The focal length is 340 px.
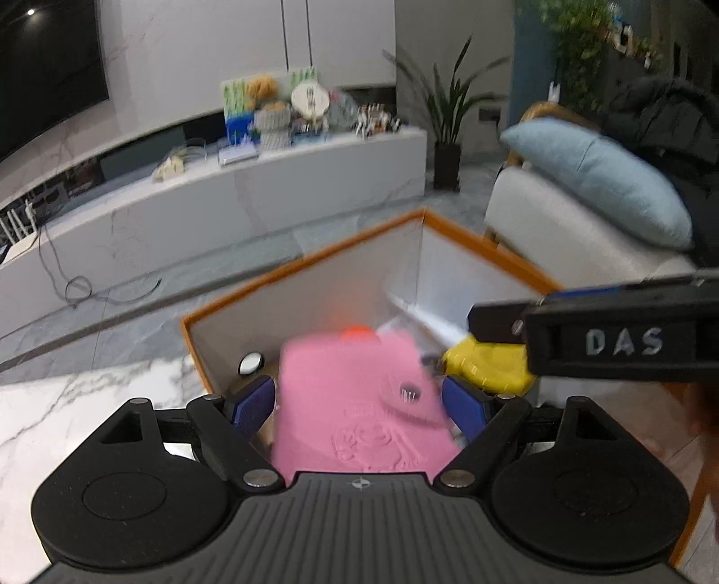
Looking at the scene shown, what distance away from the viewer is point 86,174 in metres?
0.980

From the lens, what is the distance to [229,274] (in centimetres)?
109.7

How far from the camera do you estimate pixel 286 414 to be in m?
0.128

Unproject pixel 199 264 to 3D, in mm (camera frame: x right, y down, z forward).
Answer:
(-606, -133, 1152)

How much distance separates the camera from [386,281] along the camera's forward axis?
299mm

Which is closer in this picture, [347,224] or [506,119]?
[347,224]

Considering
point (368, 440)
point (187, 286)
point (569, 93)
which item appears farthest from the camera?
point (569, 93)

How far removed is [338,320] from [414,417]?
0.168 m

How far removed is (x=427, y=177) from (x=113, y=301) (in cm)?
148.5

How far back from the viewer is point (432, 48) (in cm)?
123.1

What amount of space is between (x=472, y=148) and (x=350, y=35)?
3.154 ft

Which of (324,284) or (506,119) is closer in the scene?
(324,284)

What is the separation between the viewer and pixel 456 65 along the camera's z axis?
1.109 metres

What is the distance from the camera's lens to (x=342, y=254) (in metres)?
0.247

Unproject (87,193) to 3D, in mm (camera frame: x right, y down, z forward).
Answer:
(-1172, -458, 1024)

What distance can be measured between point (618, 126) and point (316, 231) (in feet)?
3.517

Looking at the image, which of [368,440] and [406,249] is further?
[406,249]

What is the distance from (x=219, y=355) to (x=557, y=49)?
2.341m

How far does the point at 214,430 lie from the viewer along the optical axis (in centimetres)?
7.8

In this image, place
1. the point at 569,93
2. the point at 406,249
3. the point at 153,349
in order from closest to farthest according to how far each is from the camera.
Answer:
the point at 406,249 → the point at 153,349 → the point at 569,93

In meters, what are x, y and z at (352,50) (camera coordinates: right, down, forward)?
(-0.038, -1.056, 1.132)

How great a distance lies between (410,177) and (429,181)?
22.1 cm

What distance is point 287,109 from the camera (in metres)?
1.081
